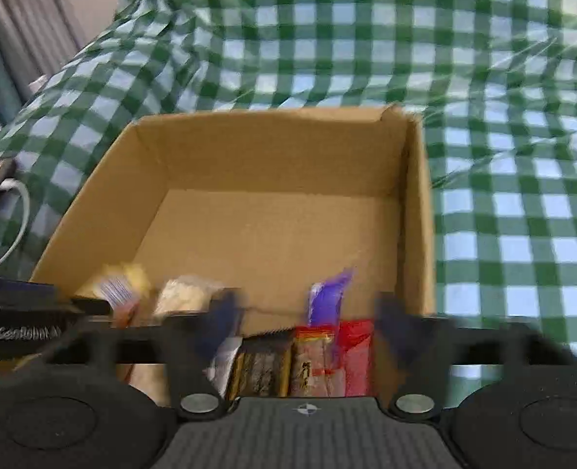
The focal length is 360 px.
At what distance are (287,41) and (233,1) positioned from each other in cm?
10.9

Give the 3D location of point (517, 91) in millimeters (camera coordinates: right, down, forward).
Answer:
(318, -196, 410)

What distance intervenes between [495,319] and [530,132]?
26.5 cm

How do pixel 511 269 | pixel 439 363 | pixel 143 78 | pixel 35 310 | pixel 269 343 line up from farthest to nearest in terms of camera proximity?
pixel 143 78 → pixel 511 269 → pixel 269 343 → pixel 35 310 → pixel 439 363

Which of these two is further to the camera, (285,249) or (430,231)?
(285,249)

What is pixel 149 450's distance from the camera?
1.79 inches

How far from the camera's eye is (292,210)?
354 millimetres

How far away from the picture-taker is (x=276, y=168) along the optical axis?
34.5 centimetres

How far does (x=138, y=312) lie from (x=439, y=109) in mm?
427

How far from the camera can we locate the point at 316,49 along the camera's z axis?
0.500 meters

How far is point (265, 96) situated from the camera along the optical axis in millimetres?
532

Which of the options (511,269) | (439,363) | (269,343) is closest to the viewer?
(439,363)

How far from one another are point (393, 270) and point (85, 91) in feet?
1.346

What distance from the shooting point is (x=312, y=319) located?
253 millimetres

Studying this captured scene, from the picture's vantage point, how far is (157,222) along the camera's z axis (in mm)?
375

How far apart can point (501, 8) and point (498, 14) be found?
0.039 feet

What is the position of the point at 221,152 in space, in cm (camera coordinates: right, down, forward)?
(-6.6, -7.9, 34.4)

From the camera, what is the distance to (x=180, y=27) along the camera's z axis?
49.2 cm

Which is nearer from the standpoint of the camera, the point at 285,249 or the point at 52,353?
the point at 52,353

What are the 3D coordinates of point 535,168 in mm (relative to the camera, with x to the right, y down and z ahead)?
(282, -72, 346)

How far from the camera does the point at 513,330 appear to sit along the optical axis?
0.257 ft

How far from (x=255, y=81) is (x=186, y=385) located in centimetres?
54.2

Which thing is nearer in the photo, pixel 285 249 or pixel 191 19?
pixel 285 249
